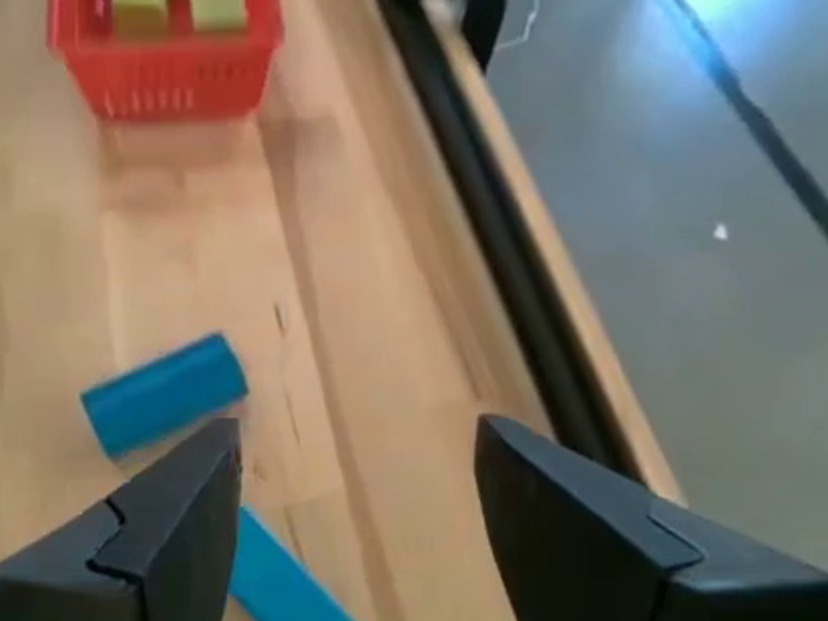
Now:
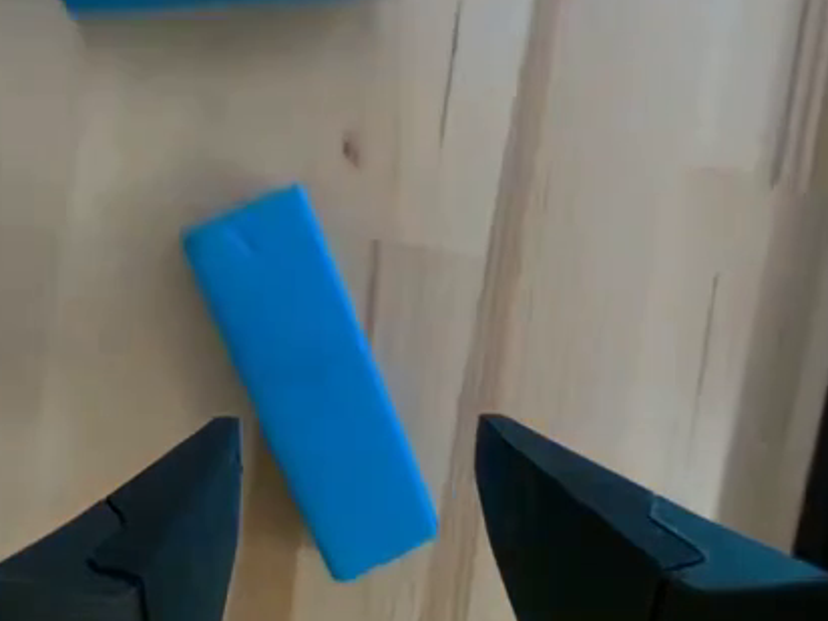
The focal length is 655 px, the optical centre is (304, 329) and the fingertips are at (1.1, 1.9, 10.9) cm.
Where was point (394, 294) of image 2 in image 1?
[306, 531]
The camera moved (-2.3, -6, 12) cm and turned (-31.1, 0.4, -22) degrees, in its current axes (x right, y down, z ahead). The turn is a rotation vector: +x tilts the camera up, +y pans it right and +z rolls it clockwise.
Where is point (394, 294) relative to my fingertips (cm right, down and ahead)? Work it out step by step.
Same point in image 1: (306, 531)
Lens distortion: small
Without the rotation = (306, 531) rotated by (31.1, -0.4, 22) degrees = (295, 160)
Disparity in y = 160 - 294 = -134 px
Pixels from centre = 160 - 329 = -169 px
Depth = (focal length * move down - pixels from centre * move ahead) / disparity = (655 * (-6) - (-169) * 12) / (-134) = (-3930 - (-2028)) / (-134) = -1902 / (-134) = 14.2 cm
Right of the camera = (x - centre x) * depth / focal length = (394 - 304) * 14.2 / 655 = 2.0 cm
Down from the camera = (y - centre y) * depth / focal length = (294 - 329) * 14.2 / 655 = -0.8 cm
Offset = (right, down, depth) - fingertips = (2.0, -0.8, 14.2) - (1.1, 1.9, 10.9) = (0.9, -2.7, 3.3) cm
Between the fingers? no
